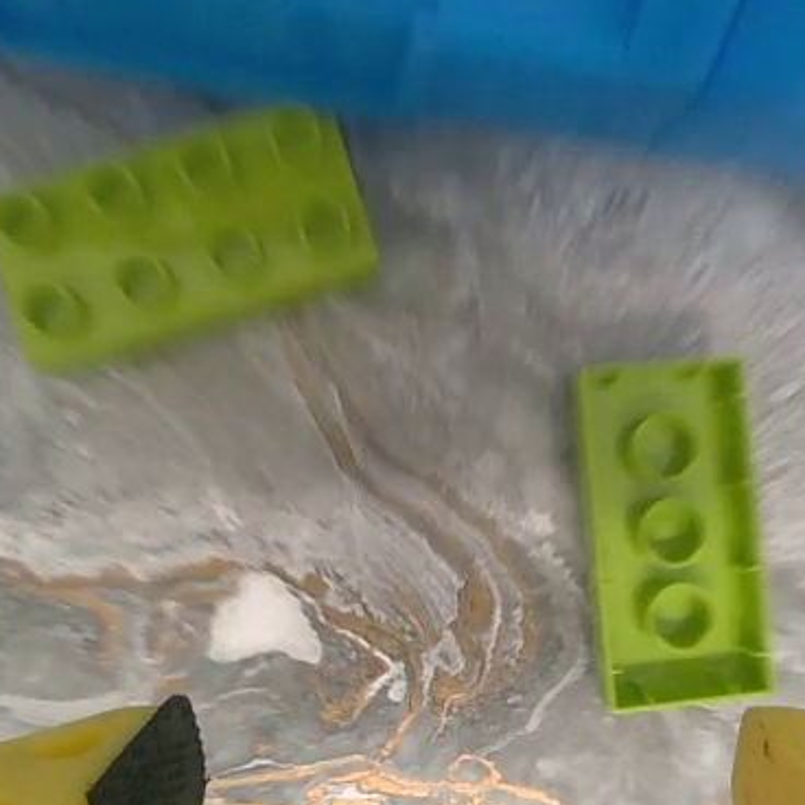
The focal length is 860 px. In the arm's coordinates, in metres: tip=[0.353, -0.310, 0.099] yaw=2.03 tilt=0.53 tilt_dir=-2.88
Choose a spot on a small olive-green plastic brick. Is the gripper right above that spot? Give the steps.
Small olive-green plastic brick: at (672, 528)
Where the gripper would land: (415, 640)
Error right in the picture ≈ 0.048 m
Error up in the picture ≈ 0.022 m
Picture right, in the arm's axes = (cos(yaw), sin(yaw)) = (cos(2.03), sin(2.03)) = (-0.443, 0.896)
Picture up, in the arm's axes = (-sin(yaw), cos(yaw)) = (-0.896, -0.443)
Move = error right · picture right + error up · picture up = 0.048 · (-0.443, 0.896) + 0.022 · (-0.896, -0.443) = (-0.041, 0.033) m
Goal = tip + move = (0.353, -0.310) + (-0.041, 0.033) = (0.312, -0.277) m
Distance to move = √((-0.041)² + 0.033²) = 0.053 m
Lined up (within 0.02 m)? 0.053 ≥ 0.02, so no
